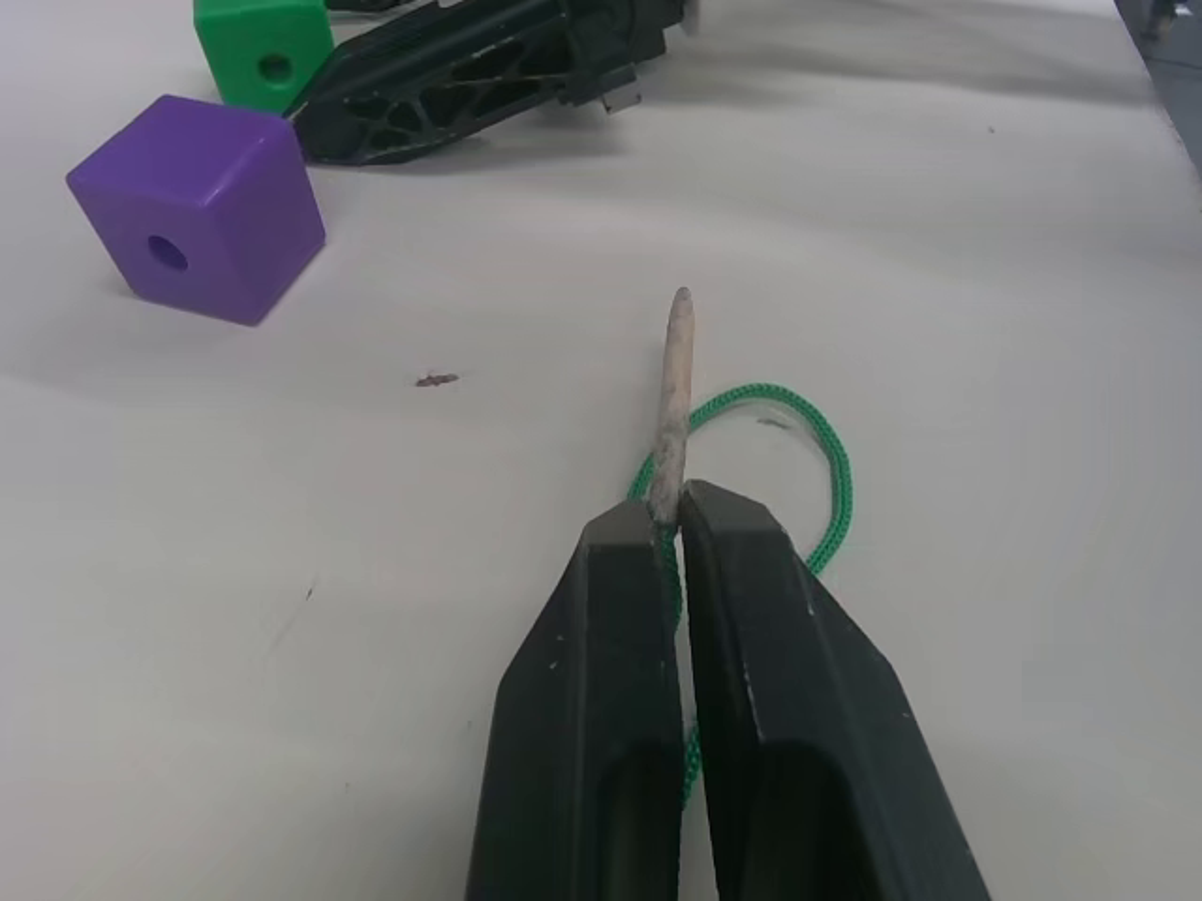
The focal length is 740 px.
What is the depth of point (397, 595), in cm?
11.5
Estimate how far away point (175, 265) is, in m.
0.144
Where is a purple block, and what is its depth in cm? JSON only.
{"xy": [198, 201], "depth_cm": 12.9}
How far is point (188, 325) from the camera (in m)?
0.152
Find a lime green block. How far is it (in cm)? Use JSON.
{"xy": [265, 45], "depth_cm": 17.1}
